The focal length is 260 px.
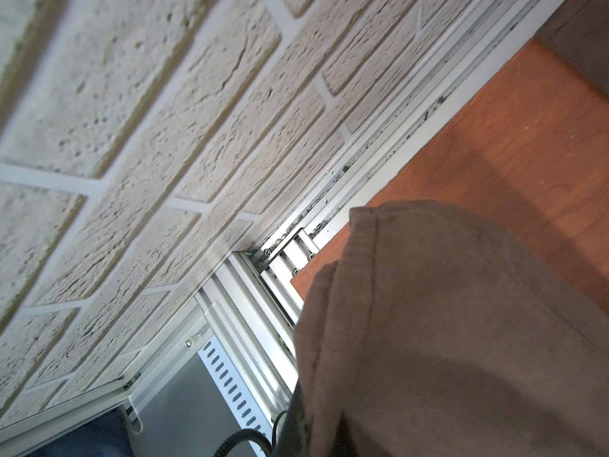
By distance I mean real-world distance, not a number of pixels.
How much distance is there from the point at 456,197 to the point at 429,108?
0.111 m

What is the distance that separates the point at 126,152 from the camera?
0.157 m

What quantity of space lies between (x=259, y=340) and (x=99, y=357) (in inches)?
7.71

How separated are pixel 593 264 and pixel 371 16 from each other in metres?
0.274

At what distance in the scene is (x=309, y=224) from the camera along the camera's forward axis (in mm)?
338

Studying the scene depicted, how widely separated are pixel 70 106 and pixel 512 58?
0.357 metres

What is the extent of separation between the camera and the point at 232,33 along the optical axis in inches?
5.75

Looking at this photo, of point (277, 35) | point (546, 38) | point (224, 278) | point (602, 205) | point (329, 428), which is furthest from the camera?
point (224, 278)

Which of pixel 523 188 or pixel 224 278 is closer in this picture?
pixel 523 188

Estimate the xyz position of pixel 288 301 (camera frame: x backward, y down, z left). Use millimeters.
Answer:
(-342, 92, 21)

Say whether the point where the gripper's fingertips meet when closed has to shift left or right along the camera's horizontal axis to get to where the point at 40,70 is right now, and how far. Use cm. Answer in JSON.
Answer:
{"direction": "left", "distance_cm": 11.0}

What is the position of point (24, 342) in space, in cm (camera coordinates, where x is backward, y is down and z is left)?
(-21.9, 8.8, 23.1)

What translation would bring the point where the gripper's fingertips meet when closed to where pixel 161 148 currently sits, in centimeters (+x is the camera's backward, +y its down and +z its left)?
(-7.6, -10.1, 9.6)

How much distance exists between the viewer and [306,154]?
293 mm

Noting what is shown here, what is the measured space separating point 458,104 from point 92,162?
0.335 meters

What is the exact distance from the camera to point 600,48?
0.736 ft

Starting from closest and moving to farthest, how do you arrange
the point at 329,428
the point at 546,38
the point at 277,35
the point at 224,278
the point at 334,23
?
the point at 329,428 → the point at 277,35 → the point at 334,23 → the point at 546,38 → the point at 224,278

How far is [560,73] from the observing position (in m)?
0.234

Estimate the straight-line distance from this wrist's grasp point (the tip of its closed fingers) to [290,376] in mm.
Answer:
250

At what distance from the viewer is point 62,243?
6.85 inches

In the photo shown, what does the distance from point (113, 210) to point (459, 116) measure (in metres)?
0.319

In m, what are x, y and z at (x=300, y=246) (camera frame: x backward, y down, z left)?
(-0.344, 0.023, 0.004)

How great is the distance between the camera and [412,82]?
1.025ft

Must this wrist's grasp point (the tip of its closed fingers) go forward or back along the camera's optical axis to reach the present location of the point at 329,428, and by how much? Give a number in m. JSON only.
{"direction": "back", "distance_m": 0.029}

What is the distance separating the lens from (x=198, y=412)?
35.4cm

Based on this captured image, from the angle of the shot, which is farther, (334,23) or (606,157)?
(606,157)

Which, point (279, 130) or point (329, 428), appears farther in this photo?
point (279, 130)
